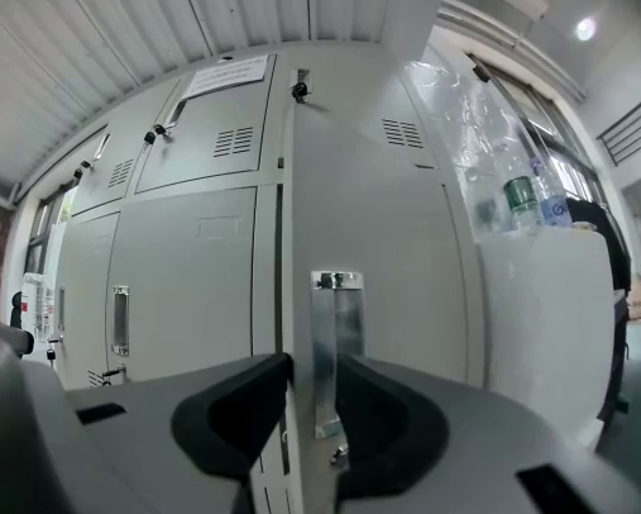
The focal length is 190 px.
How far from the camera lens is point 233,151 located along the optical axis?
10.92 inches

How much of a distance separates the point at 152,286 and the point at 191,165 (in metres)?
0.213

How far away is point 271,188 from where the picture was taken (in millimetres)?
259

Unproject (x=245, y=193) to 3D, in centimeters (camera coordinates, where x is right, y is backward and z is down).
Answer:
(-10.7, -25.7, -9.3)

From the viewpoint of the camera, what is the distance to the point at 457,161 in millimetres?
296

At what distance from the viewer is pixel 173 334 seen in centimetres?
20.7

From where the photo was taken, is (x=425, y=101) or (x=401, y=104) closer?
(x=401, y=104)

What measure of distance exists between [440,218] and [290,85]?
0.384 metres

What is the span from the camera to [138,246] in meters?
0.237

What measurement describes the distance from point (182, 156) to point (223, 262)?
23.6 cm

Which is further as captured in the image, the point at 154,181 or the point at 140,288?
the point at 154,181

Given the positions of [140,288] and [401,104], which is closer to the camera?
[140,288]

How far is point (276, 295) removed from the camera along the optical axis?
22.5cm

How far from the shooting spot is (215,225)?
0.244 m

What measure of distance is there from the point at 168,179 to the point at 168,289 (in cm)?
19.8

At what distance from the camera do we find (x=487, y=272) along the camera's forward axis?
0.776ft

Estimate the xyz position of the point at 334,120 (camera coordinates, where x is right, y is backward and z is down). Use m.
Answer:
(0.025, -0.281, -0.227)
